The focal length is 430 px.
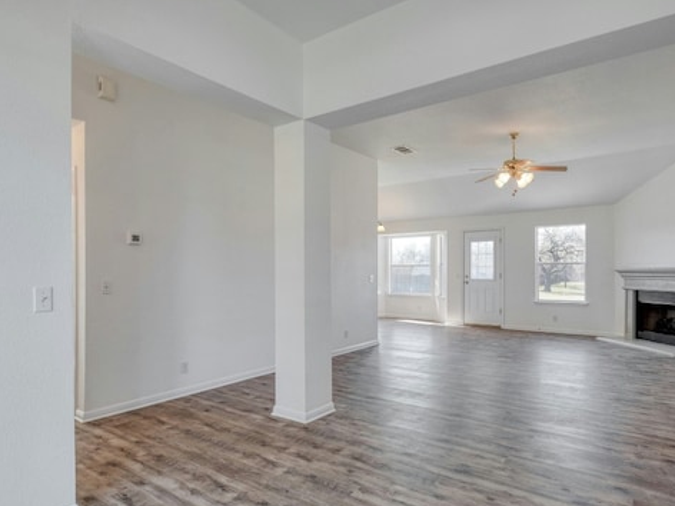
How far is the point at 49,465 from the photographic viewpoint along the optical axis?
2079 mm

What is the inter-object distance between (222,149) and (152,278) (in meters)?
1.56

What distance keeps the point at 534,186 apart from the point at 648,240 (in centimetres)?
197

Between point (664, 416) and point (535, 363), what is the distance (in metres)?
2.03

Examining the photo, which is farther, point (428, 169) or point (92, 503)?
point (428, 169)

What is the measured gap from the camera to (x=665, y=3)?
2.03 metres

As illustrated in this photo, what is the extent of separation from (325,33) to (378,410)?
10.2 feet

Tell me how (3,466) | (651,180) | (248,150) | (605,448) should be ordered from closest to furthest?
(3,466) < (605,448) < (248,150) < (651,180)

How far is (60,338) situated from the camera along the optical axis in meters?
2.14

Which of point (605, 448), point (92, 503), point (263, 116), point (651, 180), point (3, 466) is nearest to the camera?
point (3, 466)

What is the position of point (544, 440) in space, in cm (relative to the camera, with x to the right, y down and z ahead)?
(149, 136, 299)

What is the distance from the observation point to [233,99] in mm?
3160

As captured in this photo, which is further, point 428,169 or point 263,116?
point 428,169

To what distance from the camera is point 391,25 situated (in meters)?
3.04

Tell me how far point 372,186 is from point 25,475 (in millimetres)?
5542

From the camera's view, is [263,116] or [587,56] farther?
[263,116]

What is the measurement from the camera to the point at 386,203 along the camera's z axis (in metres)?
9.60

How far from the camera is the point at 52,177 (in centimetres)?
213

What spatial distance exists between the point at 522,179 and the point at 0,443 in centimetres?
507

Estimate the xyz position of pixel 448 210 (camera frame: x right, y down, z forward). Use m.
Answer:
(2.42, -0.91, 9.30)

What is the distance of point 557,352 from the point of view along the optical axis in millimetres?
6197

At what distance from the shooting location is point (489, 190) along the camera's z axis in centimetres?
791

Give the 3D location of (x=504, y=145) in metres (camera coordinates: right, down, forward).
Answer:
(2.20, -1.41, 5.63)
